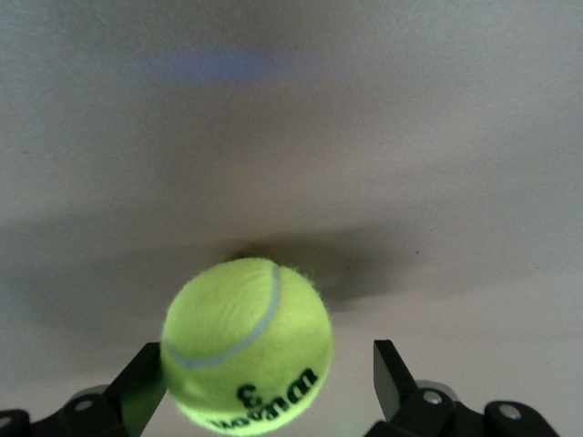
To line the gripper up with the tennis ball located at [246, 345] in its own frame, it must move 2.4 centimeters up.
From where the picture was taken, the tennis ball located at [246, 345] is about 11.6 centimeters away.
